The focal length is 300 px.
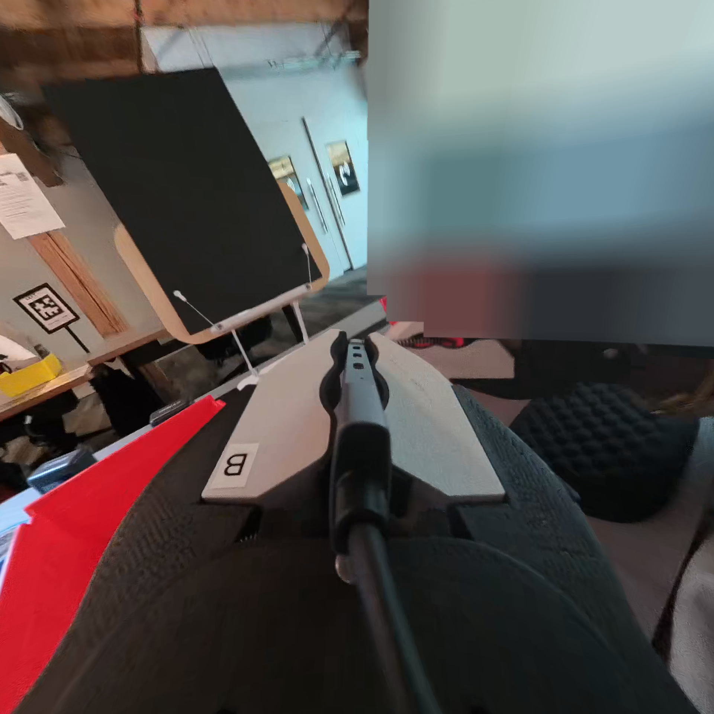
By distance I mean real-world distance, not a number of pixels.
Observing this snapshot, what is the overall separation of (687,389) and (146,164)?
743 mm

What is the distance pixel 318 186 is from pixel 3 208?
12.938 feet

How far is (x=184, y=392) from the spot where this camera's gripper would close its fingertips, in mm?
3079

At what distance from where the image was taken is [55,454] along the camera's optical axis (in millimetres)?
1898

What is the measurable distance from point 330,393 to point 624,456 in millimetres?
294

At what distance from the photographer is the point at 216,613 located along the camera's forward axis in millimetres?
44

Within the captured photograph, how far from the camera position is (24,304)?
2194mm

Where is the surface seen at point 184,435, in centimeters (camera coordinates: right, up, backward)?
(-23.6, -10.7, -41.0)

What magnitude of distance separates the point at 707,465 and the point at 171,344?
1.94m

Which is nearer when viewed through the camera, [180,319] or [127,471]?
[127,471]

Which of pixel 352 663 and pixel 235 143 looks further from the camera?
pixel 235 143

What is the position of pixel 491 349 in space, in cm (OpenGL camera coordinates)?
(8.9, 0.5, -19.8)

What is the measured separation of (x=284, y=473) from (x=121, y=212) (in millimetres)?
632

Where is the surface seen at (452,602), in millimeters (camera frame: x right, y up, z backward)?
(14, -37, -45)

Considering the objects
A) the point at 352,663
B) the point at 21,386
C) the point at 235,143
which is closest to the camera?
the point at 352,663

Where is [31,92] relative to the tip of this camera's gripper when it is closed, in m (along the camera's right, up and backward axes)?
(-3.279, 2.652, -2.874)

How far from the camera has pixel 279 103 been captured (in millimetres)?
4364

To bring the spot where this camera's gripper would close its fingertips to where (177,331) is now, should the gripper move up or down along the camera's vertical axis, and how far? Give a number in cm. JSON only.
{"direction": "up", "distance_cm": 3.6}

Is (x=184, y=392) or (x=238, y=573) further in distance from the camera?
(x=184, y=392)

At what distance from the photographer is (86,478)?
347mm

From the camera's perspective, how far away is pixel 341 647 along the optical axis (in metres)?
0.04

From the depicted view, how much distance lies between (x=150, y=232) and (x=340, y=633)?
0.64 metres

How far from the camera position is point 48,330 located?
7.457 feet

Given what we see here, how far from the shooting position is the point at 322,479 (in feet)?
0.23

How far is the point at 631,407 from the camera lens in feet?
0.96

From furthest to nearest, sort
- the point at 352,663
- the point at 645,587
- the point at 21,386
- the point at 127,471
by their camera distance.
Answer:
the point at 21,386, the point at 127,471, the point at 645,587, the point at 352,663

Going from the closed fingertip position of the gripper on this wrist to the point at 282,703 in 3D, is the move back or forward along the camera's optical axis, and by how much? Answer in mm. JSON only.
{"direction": "back", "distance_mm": 107}
